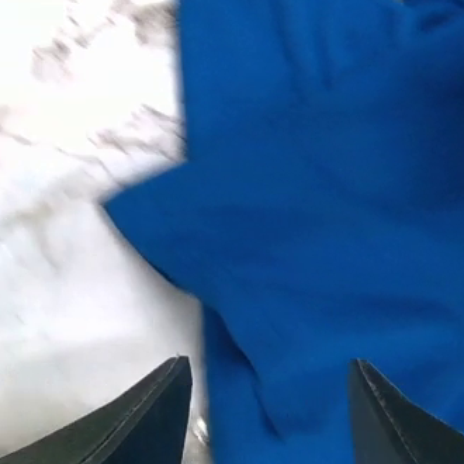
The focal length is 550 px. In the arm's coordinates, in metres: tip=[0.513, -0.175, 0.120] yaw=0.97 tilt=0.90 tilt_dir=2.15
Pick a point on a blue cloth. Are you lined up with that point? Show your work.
Blue cloth: at (339, 218)
Where the gripper would land if it went straight down: (176, 331)
Error right in the picture ≈ 0.071 m
Error up in the picture ≈ 0.050 m
Picture right, in the arm's axes = (cos(yaw), sin(yaw)) = (cos(0.97), sin(0.97)) = (0.565, 0.825)
Picture up, in the arm's axes = (-sin(yaw), cos(yaw)) = (-0.825, 0.565)
Move = error right × picture right + error up × picture up = 0.071 × (0.565, 0.825) + 0.050 × (-0.825, 0.565) = (-0.001, 0.087) m
Goal = tip + move = (0.513, -0.175) + (-0.001, 0.087) = (0.512, -0.088) m
Distance to move = √((-0.001)² + 0.087²) = 0.087 m
Lined up (within 0.02 m)? 0.087 ≥ 0.02, so no
